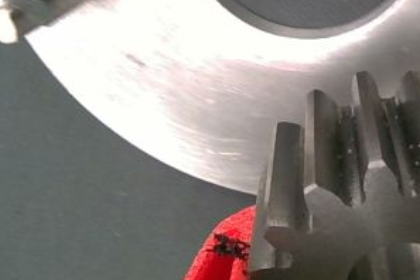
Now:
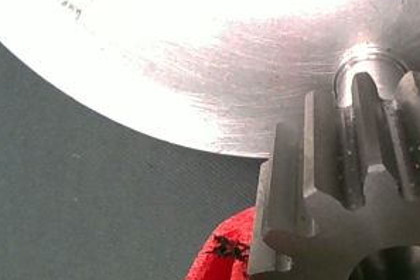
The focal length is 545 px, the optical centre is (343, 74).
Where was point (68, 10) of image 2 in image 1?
[132, 63]
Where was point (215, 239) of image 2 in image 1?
on the gripper
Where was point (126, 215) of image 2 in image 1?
[164, 251]
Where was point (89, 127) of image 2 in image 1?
[137, 168]
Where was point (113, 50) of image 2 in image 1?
[170, 99]
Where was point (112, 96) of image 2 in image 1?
[165, 141]
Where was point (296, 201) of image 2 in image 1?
on the gripper
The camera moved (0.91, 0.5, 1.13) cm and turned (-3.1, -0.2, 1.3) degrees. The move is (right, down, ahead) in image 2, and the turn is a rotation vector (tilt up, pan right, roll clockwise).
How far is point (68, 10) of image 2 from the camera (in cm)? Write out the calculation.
Same point in image 1: (132, 63)
Lens distortion: small
With the camera's turn undone = (132, 63) rotated by (3.1, 0.2, -1.3) degrees = (133, 38)
Parallax in x = 133 - 68 = 65 px
Pixels from centre = 133 - 343 = -210 px
Depth = (focal length * move right - pixels from centre * move ahead) / parallax = (545 * 0.91 - (-210) * 1.13) / 65 = (495.95 - (-237.3)) / 65 = 733.25 / 65 = 11.3 cm
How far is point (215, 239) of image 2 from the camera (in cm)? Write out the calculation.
Same point in image 1: it moves with the camera, so can't triangulate
Depth ~ 8.0 cm
